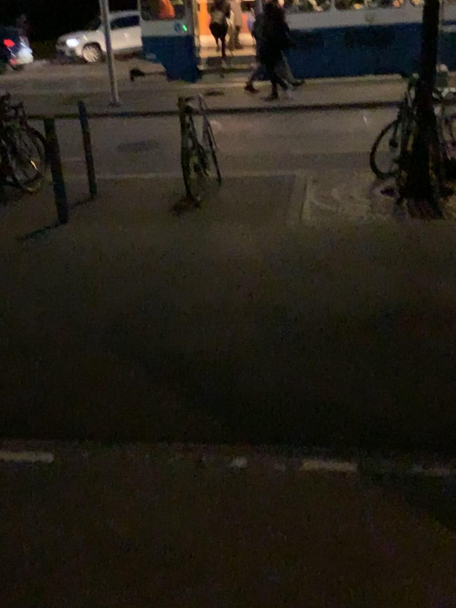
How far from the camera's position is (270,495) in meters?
2.46

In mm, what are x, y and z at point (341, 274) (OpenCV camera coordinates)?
(740, -195, 4948)

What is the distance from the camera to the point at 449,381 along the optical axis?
3502 millimetres

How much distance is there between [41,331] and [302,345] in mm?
1474

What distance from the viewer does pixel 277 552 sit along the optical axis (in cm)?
219

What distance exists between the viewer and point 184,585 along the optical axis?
2.09 meters

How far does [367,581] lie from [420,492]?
0.47m

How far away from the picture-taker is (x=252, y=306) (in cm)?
448

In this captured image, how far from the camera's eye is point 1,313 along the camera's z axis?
452 centimetres

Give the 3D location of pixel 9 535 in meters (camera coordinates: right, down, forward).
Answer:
(-0.67, 0.71, 2.32)

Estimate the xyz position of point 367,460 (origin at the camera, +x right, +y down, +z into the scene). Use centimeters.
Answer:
(50, 56, 277)

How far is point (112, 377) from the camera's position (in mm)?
3683

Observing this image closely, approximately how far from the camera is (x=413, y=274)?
4911 millimetres

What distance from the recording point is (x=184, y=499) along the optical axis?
2.47 m
